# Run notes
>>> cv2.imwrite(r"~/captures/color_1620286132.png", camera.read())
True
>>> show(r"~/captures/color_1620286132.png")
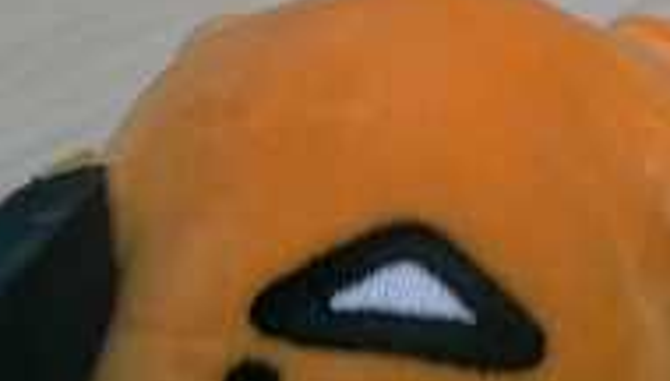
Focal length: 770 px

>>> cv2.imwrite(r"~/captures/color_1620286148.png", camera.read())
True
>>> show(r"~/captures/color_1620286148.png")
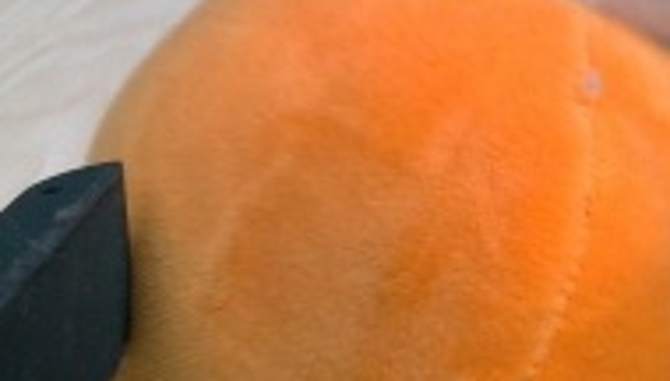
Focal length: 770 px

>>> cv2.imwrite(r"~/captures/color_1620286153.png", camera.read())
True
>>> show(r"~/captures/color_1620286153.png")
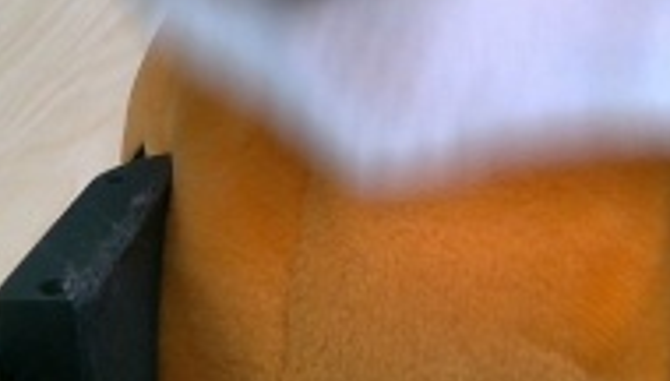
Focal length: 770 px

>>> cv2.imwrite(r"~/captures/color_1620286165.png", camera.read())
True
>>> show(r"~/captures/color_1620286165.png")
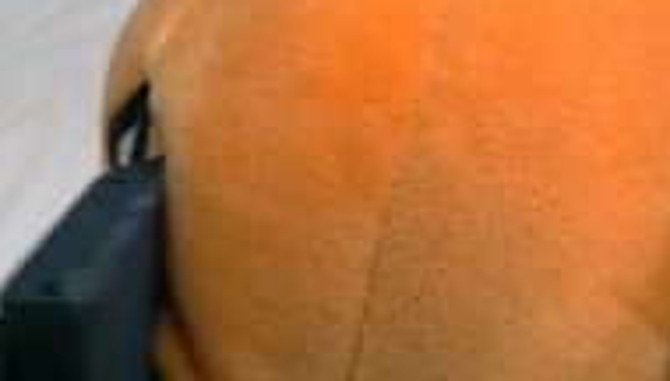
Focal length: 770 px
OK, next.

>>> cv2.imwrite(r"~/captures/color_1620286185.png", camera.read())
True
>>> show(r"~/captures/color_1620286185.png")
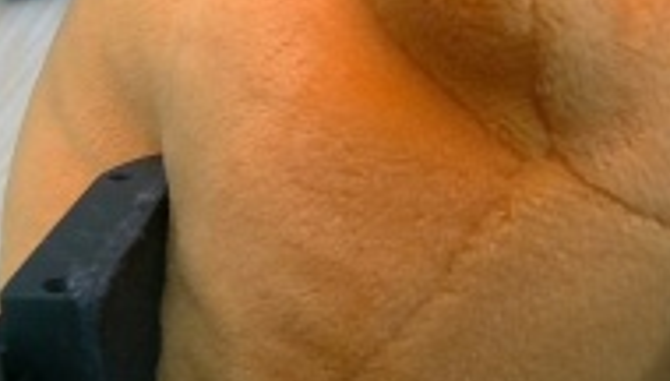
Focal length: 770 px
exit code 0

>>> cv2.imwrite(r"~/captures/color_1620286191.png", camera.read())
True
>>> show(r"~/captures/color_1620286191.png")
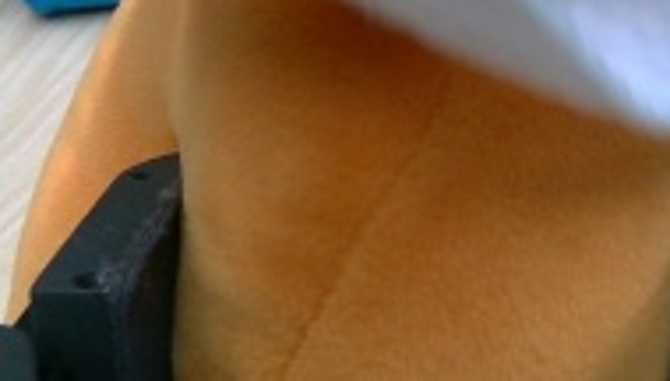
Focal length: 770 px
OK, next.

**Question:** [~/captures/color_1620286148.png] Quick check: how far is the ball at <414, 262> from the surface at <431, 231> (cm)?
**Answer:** 0.4

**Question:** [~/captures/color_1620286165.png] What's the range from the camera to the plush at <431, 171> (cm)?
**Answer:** 7.0

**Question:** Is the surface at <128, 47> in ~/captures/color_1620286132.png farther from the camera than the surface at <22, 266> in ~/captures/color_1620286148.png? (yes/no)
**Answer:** yes

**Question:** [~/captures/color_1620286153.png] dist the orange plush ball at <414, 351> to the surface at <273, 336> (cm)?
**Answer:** 1.4

